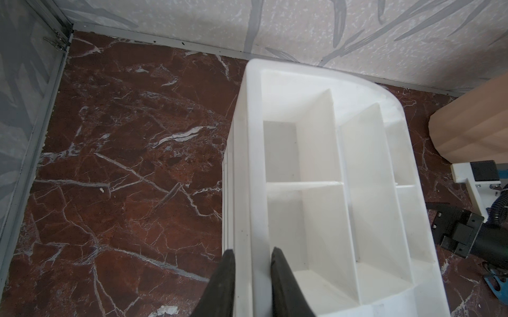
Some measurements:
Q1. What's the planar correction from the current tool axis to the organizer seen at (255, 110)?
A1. Right by 0.1 inches / up by 2.6 inches

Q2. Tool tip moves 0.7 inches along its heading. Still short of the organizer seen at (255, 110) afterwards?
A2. Yes

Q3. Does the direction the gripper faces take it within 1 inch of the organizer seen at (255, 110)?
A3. No

